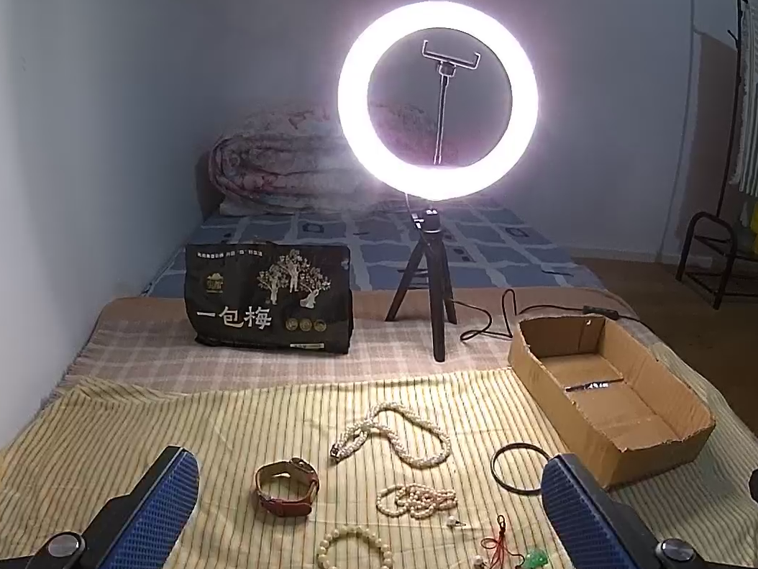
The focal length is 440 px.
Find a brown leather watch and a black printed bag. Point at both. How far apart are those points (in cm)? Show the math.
Brown leather watch: pixel (298, 469), depth ≈ 40.3 cm
Black printed bag: pixel (257, 294), depth ≈ 58.6 cm
Difference across the image ≈ 19.8 cm
Depth difference = 58.6 - 40.3 = 18.3 cm
Distance = sqrt(difference across the image^2 + depth difference^2) = sqrt(19.8^2 + 18.3^2) = 27.0 cm
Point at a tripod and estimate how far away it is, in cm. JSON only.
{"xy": [429, 248], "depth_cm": 59.0}
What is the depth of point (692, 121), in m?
1.625
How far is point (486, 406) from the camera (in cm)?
50.9
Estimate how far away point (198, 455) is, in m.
0.427
